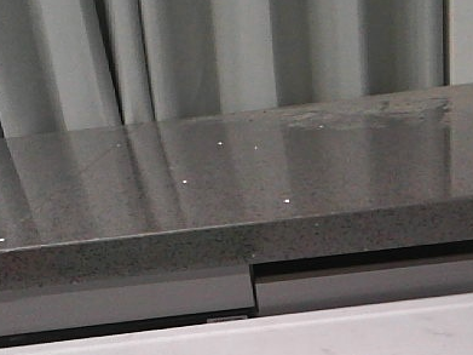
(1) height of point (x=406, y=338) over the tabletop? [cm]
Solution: 0.0
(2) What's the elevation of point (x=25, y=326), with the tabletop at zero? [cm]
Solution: 1.5
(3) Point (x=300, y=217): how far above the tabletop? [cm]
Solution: 9.7
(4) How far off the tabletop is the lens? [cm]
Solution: 27.1
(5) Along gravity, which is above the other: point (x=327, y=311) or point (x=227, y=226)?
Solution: point (x=227, y=226)
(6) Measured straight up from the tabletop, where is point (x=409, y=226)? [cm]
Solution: 7.8
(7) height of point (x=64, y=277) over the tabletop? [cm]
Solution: 6.7
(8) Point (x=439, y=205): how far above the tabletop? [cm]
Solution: 9.4
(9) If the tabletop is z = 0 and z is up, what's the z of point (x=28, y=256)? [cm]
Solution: 9.1
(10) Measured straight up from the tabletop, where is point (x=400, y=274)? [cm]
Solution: 2.4
